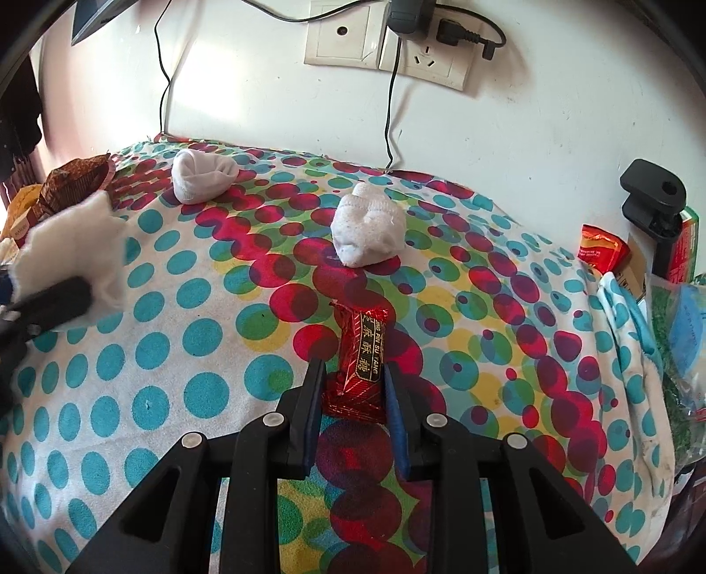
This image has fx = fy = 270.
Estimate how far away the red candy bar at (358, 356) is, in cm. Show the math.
Actual size ~ 5.2 cm
Endpoints: (353, 420), (363, 309)
Size in the image = sqrt((363 - 353)**2 + (420 - 309)**2) = 111 px
Distance = focal length * actual size / size in the image = 270 * 5.2 / 111 = 12.6 cm
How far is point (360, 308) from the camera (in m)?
0.16
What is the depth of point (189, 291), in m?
0.15
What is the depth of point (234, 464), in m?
0.06
